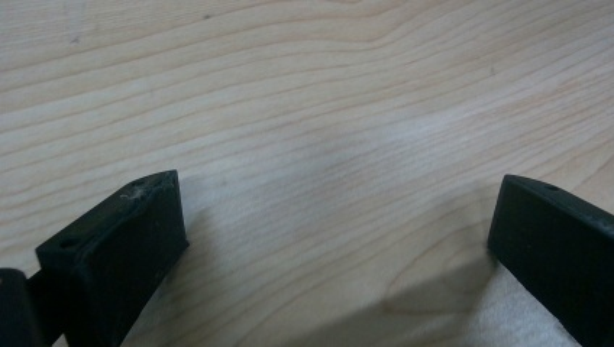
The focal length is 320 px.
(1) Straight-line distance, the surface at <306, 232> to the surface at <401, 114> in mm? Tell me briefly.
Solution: Around 57 mm, point to point.
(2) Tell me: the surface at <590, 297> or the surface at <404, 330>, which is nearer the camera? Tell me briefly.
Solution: The surface at <590, 297>, it seems.
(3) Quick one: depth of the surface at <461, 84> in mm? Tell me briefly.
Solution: Close to 124 mm.
